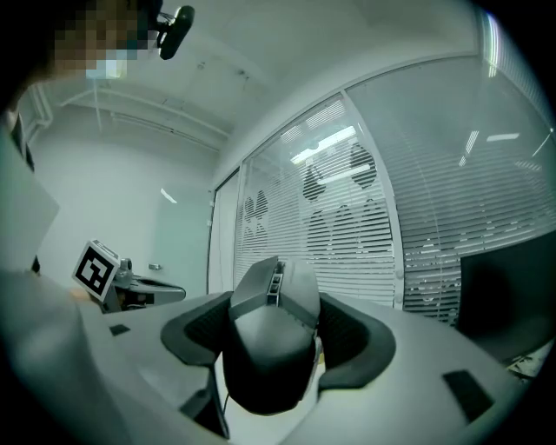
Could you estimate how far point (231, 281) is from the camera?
3.715ft

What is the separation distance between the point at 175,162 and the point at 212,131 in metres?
0.868

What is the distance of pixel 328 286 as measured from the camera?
58.7 cm

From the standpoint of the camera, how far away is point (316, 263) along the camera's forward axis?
66.5 centimetres

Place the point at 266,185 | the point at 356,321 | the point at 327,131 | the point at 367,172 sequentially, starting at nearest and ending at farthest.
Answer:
the point at 356,321 < the point at 367,172 < the point at 327,131 < the point at 266,185

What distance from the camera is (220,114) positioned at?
5.627 feet

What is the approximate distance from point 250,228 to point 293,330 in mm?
1113

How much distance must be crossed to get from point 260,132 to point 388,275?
1.656 m

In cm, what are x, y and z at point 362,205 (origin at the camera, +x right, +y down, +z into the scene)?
(39.0, -9.0, 54.8)

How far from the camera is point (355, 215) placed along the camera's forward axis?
0.566m

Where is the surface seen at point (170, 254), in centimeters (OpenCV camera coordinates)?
(-145.5, 39.4, 144.6)

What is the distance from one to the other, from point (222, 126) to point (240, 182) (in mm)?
1561

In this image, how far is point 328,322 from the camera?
0.077m

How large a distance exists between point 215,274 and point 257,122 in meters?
2.044

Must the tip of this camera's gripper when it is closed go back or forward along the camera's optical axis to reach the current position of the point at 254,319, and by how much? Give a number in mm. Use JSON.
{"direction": "back", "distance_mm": 33}

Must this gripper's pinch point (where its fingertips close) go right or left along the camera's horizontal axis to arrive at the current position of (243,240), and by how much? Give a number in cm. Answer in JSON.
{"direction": "left", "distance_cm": 32.3}

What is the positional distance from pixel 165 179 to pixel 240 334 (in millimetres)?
2368

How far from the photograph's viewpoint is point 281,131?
3.416 feet

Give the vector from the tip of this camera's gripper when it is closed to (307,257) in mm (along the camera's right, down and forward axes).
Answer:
(165, 131, 608)

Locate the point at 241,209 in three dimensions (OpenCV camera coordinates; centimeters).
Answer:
(-37.9, -16.2, 130.6)

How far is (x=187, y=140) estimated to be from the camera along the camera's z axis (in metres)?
1.843

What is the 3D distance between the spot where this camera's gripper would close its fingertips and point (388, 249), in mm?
560

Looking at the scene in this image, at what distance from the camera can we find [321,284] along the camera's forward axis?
2.013 feet

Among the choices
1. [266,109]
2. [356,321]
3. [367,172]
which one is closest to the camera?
[356,321]

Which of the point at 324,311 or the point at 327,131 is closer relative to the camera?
the point at 324,311

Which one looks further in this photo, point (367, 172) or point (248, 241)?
point (248, 241)

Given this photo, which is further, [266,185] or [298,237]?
[266,185]
